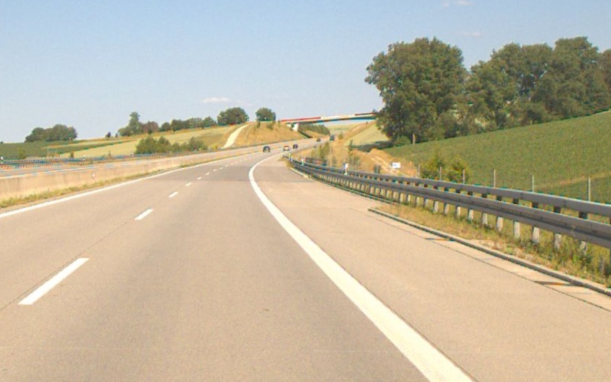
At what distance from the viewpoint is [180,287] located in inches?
580

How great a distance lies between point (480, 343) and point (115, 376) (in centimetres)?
340

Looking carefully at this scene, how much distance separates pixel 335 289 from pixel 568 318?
3204 mm

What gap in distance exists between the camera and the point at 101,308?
12.7 m

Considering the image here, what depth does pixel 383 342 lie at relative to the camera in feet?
34.5

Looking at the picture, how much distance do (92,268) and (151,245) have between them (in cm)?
455

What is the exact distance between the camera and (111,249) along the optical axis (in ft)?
67.9

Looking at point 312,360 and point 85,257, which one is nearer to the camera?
point 312,360

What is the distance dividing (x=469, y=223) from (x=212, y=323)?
17.2m

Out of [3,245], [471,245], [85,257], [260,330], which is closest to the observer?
[260,330]

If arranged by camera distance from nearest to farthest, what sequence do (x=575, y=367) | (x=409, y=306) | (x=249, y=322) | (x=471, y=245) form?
(x=575, y=367)
(x=249, y=322)
(x=409, y=306)
(x=471, y=245)

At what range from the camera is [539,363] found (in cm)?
962

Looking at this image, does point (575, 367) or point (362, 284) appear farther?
point (362, 284)

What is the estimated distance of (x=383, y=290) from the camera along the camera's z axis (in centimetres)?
1481

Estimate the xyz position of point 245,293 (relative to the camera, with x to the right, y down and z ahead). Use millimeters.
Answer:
(-699, 1114, 14254)

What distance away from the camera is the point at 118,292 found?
14.2m

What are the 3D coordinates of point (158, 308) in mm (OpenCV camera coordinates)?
(-1517, 1146, 12738)

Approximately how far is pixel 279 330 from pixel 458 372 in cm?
239

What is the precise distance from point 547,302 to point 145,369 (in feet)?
20.0

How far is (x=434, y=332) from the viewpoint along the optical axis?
1127cm

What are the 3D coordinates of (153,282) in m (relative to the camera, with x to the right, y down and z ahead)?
(-1.89, 1.08, 15.36)

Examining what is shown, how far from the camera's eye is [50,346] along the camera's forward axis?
32.8 feet

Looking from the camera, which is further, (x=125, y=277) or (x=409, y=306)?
(x=125, y=277)
